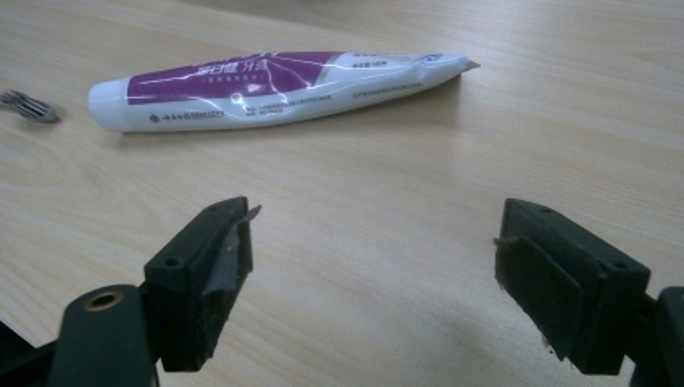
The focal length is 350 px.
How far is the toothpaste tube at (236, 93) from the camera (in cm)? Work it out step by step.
Physical size ≈ 19.5 cm
Endpoints: (92, 114), (469, 60)
Apparent size = √((469 - 92)² + (114 - 60)²) = 381 px
Distance = focal length × physical size / apparent size = 350 × 19.5 / 381 = 17.9 cm
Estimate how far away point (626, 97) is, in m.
0.18
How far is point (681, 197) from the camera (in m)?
0.14
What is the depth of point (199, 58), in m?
0.24
